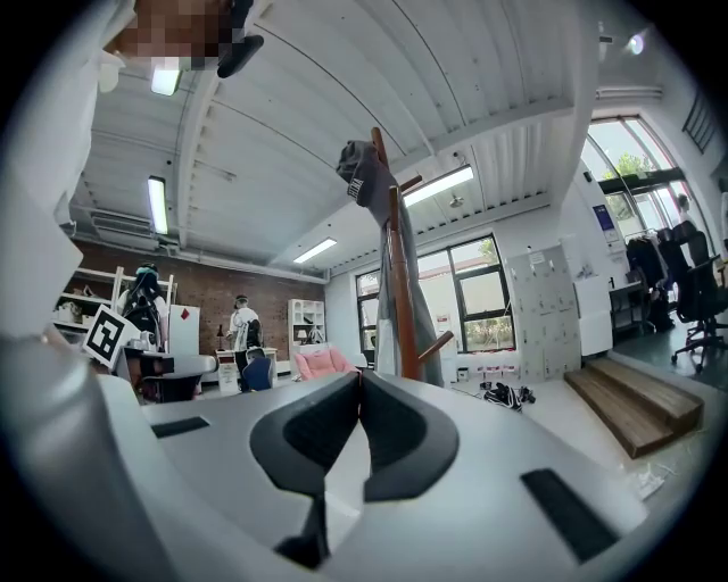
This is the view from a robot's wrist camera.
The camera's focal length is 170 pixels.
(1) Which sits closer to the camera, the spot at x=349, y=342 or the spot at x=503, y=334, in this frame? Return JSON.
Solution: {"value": "spot at x=503, y=334"}
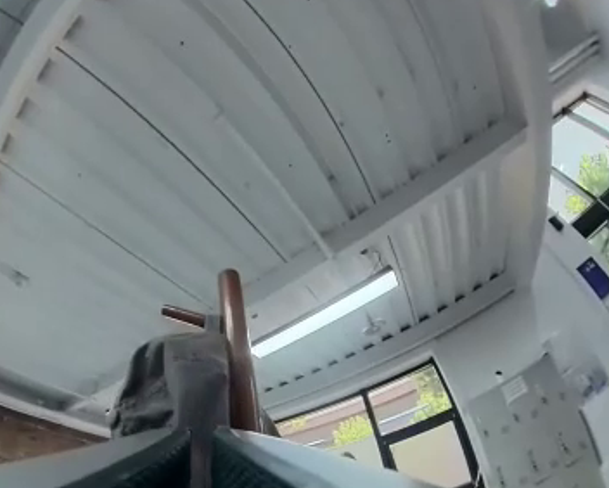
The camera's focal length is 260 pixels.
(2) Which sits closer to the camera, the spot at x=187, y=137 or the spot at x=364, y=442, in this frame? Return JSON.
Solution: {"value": "spot at x=187, y=137"}
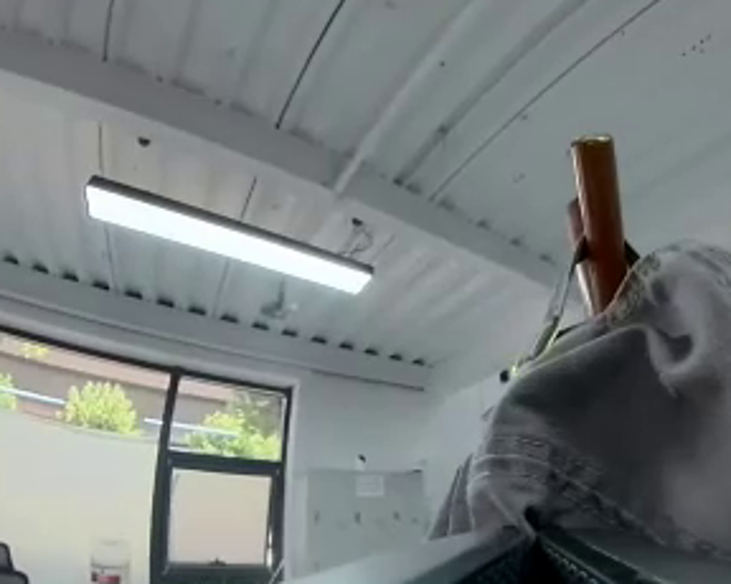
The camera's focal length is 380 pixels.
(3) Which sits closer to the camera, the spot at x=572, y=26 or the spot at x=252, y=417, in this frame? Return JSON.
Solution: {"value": "spot at x=572, y=26"}
